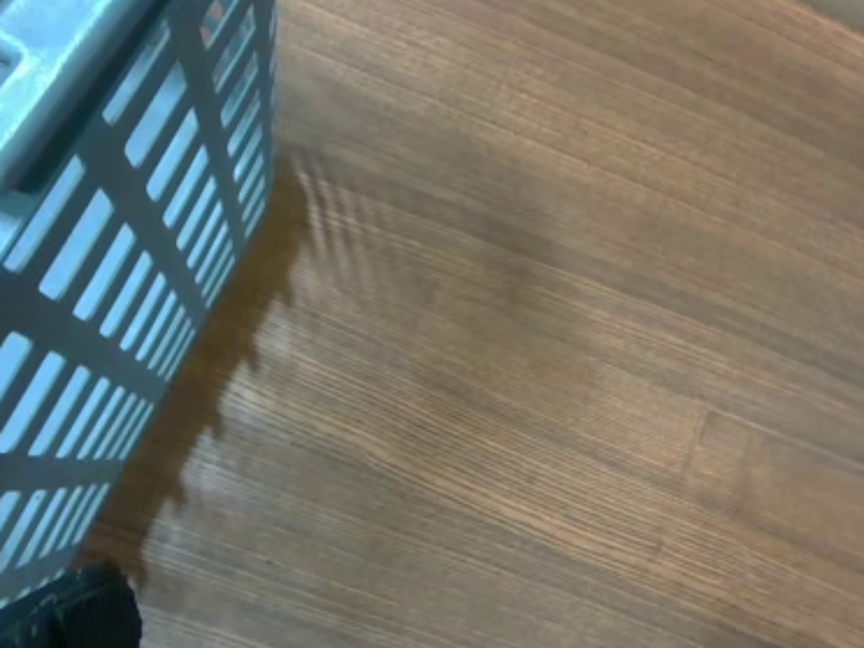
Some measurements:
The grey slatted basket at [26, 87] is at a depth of 10.7 centimeters.
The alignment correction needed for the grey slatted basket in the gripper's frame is 6.9 centimeters to the left and 5.7 centimeters up.
